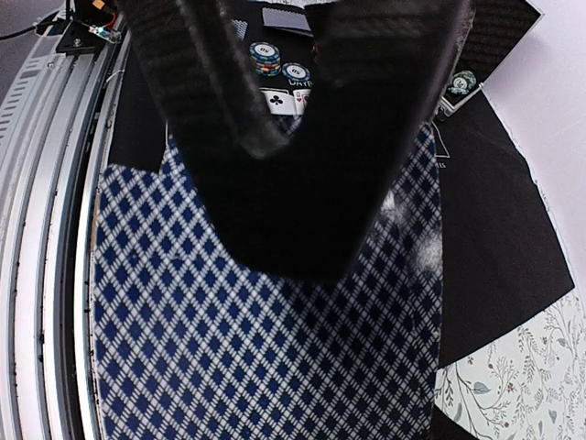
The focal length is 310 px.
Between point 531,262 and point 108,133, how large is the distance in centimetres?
58.7

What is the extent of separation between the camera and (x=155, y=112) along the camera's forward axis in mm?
283

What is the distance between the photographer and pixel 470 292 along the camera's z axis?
0.316 m

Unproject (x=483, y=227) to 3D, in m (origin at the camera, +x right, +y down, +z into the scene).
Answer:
(0.256, 0.013, 0.370)

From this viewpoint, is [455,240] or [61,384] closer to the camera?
[61,384]

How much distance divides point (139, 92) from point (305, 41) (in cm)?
27.3

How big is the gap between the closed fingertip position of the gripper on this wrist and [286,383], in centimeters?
4.8

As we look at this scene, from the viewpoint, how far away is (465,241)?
1.140 feet

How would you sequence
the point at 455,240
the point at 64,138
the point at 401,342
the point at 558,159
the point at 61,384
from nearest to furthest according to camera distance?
1. the point at 401,342
2. the point at 61,384
3. the point at 64,138
4. the point at 455,240
5. the point at 558,159

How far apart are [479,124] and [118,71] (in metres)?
0.592

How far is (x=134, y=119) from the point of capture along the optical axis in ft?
0.861

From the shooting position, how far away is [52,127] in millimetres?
252

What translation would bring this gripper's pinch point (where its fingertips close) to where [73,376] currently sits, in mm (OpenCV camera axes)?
(-182, 77, 94)

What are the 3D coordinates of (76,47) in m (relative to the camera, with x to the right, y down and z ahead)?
(-0.287, -0.224, 0.297)

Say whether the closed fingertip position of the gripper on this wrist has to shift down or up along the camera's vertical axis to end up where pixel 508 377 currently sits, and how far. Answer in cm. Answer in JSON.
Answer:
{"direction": "down", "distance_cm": 14.1}

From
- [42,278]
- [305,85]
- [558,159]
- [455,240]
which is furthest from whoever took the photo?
[558,159]

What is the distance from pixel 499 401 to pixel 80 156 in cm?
53.4

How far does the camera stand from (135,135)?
0.848ft

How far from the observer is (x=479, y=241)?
357 millimetres

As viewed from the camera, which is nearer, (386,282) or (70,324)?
(386,282)

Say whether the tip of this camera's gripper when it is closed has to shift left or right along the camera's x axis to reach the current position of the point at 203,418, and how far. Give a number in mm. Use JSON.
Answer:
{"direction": "left", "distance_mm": 17}

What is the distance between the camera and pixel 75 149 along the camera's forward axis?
25.4 cm

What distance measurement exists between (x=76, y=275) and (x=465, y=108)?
63.8 centimetres

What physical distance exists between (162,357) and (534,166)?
2.296 ft

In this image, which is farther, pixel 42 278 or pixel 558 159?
pixel 558 159

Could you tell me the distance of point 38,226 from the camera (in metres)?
0.211

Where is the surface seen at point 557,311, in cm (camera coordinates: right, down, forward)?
(41.9, 14.8, 35.9)
